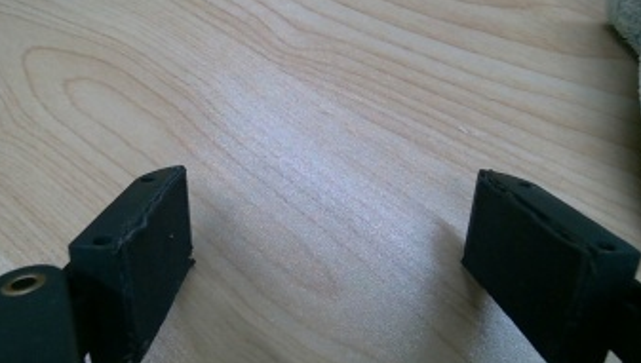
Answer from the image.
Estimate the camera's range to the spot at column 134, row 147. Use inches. 5in
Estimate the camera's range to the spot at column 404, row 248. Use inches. 4in
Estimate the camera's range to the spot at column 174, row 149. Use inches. 5in
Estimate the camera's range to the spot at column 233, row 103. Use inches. 5in
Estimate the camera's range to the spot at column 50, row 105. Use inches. 5in
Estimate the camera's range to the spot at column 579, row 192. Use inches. 5in
